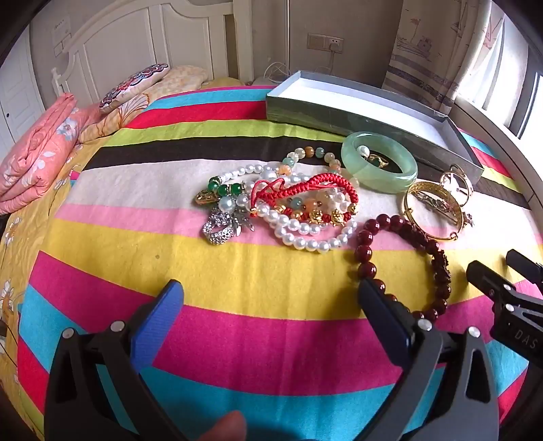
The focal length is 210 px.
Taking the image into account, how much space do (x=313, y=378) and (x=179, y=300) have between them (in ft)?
0.271

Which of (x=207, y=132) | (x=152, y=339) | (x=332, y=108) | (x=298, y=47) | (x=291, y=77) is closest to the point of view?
(x=152, y=339)

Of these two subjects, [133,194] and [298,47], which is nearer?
[133,194]

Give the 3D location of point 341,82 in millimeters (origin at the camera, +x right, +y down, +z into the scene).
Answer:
(123, -245, 290)

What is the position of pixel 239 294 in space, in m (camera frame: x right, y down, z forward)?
(-0.018, 0.040, 0.113)

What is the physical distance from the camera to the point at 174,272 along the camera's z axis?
120 mm

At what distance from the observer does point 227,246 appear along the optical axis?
0.132 metres

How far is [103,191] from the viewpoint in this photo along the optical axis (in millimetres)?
168

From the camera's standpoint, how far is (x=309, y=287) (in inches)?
4.52

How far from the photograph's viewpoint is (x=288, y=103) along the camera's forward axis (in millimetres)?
204

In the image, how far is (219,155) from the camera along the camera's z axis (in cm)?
19.0

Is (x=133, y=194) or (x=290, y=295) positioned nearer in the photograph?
(x=290, y=295)

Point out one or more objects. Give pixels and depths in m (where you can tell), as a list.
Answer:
- red cord bracelet [305, 193]
- striped blanket [238, 265]: 0.124 m
- pearl strand [311, 245]
- dark red bead bracelet [404, 265]
- gold bangle [433, 210]
- jade bangle [378, 166]

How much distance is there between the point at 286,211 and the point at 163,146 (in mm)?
171

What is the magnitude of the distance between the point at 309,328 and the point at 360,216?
89 millimetres

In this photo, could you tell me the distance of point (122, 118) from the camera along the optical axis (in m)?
0.588

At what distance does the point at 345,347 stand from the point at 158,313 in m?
0.095

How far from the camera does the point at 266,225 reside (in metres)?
0.141
